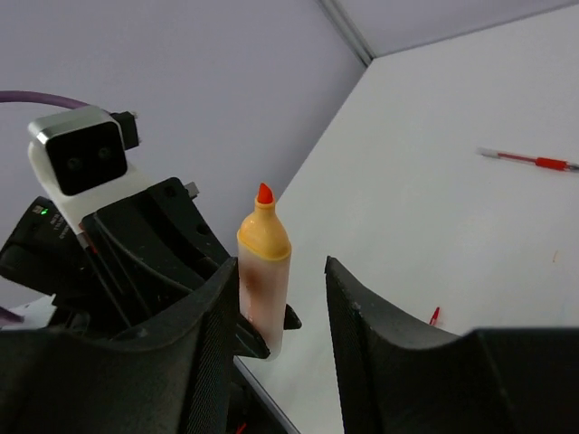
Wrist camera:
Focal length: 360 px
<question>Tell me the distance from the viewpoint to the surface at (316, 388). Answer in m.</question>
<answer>About 0.439 meters.</answer>
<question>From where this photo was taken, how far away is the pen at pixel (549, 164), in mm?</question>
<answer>About 393 millimeters.</answer>
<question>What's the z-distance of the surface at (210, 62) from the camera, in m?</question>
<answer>About 0.694 meters.</answer>
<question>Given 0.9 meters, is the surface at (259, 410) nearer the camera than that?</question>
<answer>Yes.</answer>
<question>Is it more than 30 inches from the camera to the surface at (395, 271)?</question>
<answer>No.</answer>
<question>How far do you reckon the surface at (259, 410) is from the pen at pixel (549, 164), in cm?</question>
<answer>About 46.5 centimeters.</answer>
